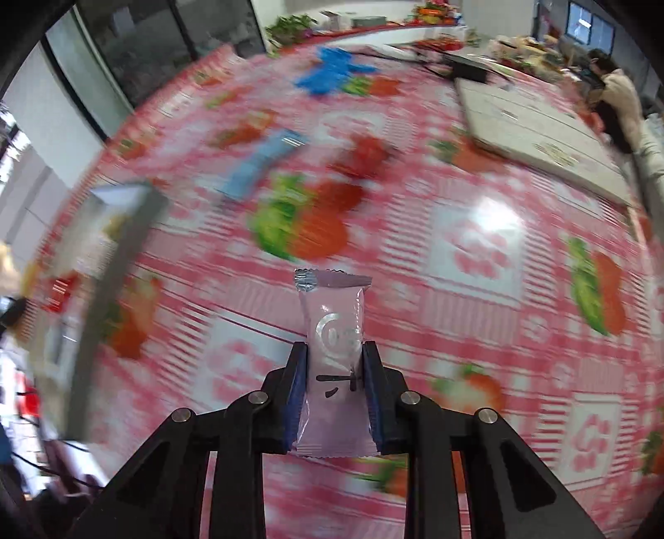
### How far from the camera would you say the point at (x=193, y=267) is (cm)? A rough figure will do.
Roughly 18 centimeters from the viewpoint.

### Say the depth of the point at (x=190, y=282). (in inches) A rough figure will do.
Its depth is about 7 inches.

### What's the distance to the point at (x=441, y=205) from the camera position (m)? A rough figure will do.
0.17 meters.

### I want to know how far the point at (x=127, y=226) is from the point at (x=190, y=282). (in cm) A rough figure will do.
The distance is about 10 centimeters.

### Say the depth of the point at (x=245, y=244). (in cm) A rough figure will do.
Roughly 18 centimeters from the viewpoint.

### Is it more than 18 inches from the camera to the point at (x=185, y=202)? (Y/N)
N.

